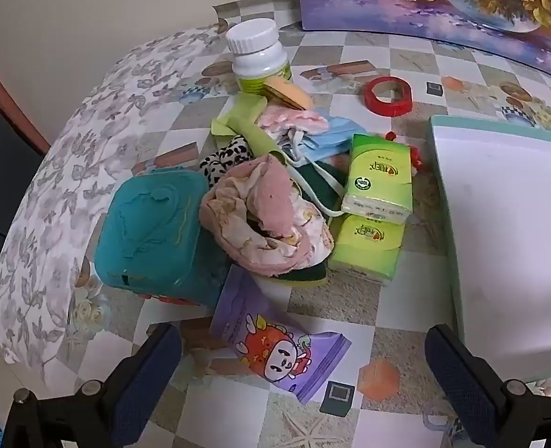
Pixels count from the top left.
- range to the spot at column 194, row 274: 161 mm
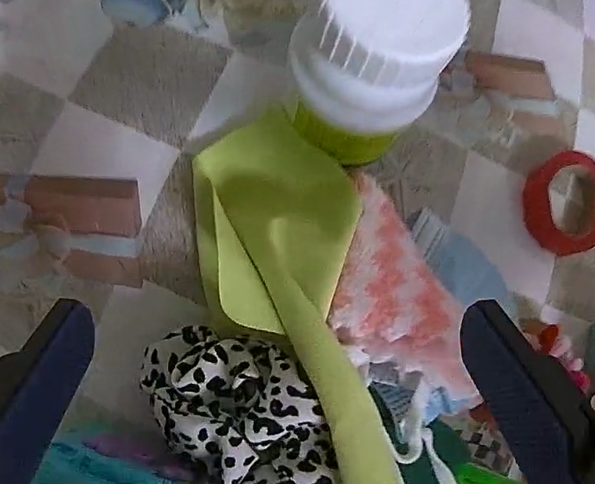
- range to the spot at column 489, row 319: 104 mm
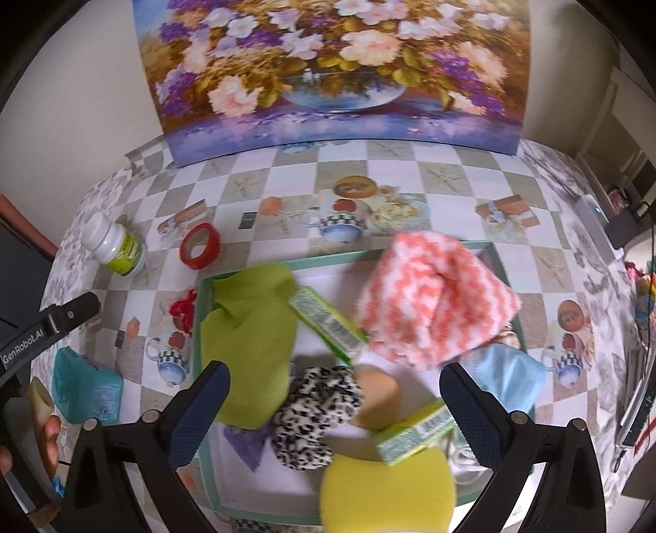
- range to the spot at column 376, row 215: 264 mm
